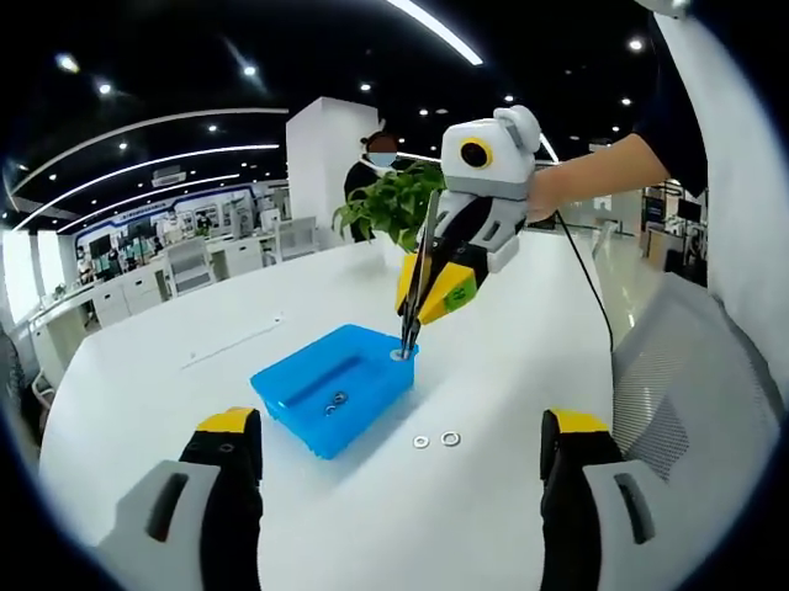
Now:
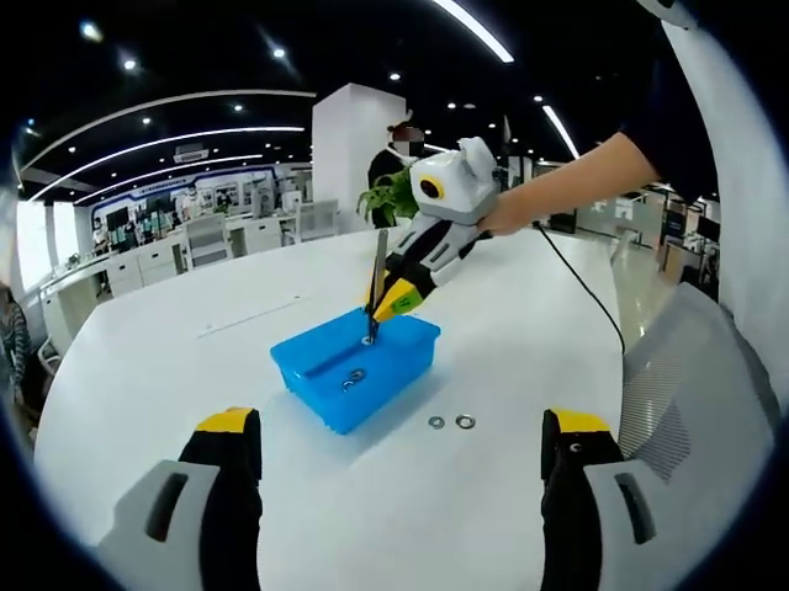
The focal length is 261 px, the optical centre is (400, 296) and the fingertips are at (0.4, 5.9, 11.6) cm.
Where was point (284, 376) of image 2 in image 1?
[266, 404]
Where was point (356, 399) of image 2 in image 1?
[340, 423]
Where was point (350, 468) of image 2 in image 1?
[337, 493]
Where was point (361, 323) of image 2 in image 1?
[342, 344]
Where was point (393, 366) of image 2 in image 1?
[375, 386]
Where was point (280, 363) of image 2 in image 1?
[261, 393]
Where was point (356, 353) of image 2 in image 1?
[337, 376]
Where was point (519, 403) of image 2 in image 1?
[506, 414]
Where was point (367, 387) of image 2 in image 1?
[350, 409]
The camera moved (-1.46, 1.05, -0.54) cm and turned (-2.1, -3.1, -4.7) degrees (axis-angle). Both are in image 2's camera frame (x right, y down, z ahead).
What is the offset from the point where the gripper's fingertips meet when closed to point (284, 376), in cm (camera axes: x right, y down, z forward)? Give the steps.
Same point in image 1: (266, 404)
Lens distortion: too large to triangulate
Depth by eye ≈ 25.5 cm
Right of the camera ≈ -12.6 cm
Down from the camera ≈ 8.7 cm
From the fingertips = (right, down, depth) − fingertips = (-12.6, 8.7, 25.5) − (0.4, 5.9, 11.6) = (-13.0, 2.8, 13.9) cm
Between the fingers? no
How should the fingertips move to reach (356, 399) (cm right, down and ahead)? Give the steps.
Same point in image 1: (340, 423)
Lens distortion: too large to triangulate
Depth by eye ≈ 21.6 cm
Right of the camera ≈ -3.8 cm
Down from the camera ≈ 9.1 cm
From the fingertips = (right, down, depth) − fingertips = (-3.8, 9.1, 21.6) − (0.4, 5.9, 11.6) = (-4.2, 3.2, 10.0) cm
Between the fingers? no
